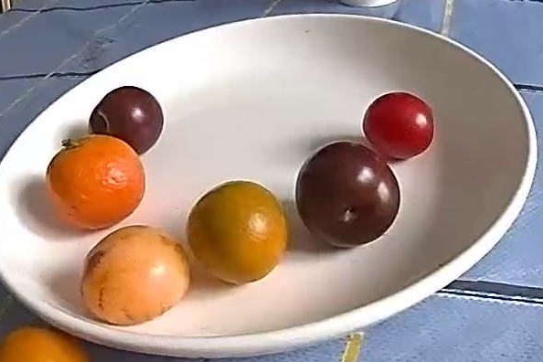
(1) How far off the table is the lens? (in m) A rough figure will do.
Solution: The camera is at 0.17 m.
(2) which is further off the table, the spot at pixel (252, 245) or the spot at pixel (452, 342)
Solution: The spot at pixel (252, 245) is higher.
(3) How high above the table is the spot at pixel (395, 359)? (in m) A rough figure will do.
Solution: It's 0.00 m up.
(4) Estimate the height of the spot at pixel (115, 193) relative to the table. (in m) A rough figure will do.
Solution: It's 0.03 m up.
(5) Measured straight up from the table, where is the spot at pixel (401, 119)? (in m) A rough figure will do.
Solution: Its height is 0.03 m.
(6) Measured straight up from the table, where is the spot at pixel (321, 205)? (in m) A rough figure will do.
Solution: Its height is 0.03 m.
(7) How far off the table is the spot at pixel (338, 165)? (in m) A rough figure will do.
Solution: It's 0.04 m up.
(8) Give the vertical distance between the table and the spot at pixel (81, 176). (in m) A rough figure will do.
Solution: Its height is 0.04 m.
